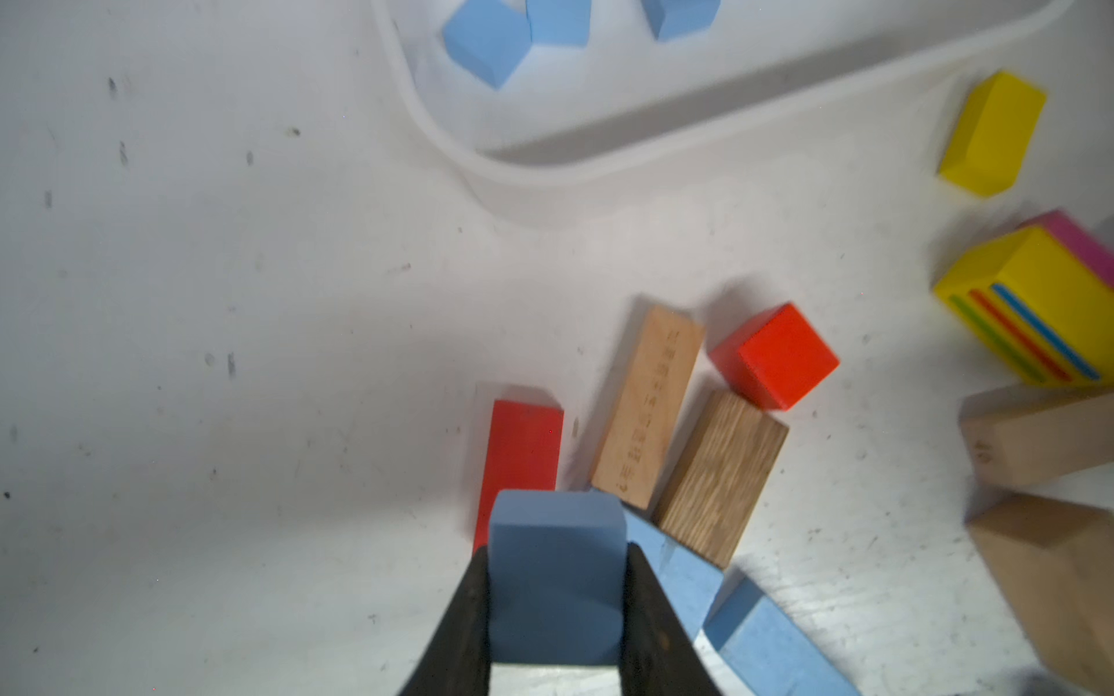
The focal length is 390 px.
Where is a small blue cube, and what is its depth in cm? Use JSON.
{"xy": [554, 22], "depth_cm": 18.5}
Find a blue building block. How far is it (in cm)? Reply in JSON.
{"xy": [554, 535], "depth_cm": 8.1}
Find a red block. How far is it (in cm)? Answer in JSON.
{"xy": [771, 358], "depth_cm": 14.8}
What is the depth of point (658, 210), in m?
0.19
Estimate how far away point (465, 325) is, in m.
0.18
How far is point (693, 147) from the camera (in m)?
0.12
